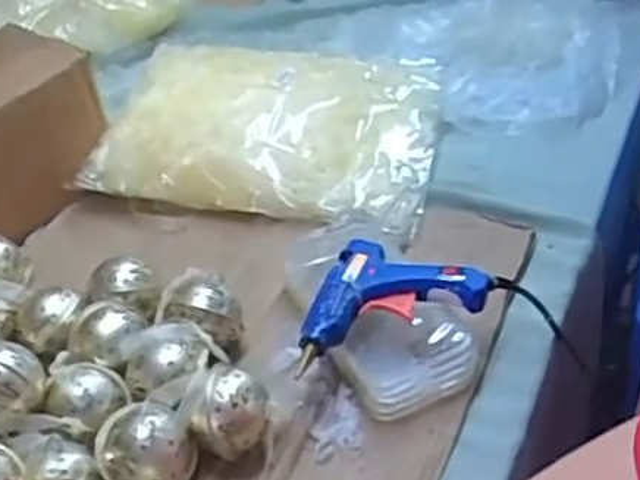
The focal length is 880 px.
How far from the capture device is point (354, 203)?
2.517 feet

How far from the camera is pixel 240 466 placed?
22.47 inches

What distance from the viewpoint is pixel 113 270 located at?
66.5cm

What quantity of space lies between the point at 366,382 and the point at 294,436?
2.39 inches

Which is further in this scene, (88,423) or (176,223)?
(176,223)

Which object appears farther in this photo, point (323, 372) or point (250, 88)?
point (250, 88)

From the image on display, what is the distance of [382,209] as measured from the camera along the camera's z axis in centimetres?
74.5

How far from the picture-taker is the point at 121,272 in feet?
2.176

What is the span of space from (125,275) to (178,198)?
0.448 ft

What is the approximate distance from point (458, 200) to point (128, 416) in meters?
0.354

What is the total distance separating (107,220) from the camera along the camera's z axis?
2.557ft

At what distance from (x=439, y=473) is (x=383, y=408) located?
0.059m

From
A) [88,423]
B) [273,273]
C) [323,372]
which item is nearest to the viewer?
[88,423]

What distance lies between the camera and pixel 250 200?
2.512 ft

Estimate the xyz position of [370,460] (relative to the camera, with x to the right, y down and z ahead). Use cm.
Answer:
(3.3, 14.2, 57.3)

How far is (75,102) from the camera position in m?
0.770

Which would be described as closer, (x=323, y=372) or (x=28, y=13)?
(x=323, y=372)

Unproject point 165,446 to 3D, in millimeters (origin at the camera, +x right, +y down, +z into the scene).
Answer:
(-95, 127, 539)

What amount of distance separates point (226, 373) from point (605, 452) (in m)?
0.297

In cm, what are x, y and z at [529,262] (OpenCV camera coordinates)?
(16.8, 1.8, 71.6)

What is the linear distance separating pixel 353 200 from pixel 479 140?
6.37 inches

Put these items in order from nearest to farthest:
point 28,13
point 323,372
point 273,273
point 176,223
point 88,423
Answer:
point 88,423
point 323,372
point 273,273
point 176,223
point 28,13

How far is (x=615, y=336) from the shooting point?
4.182ft
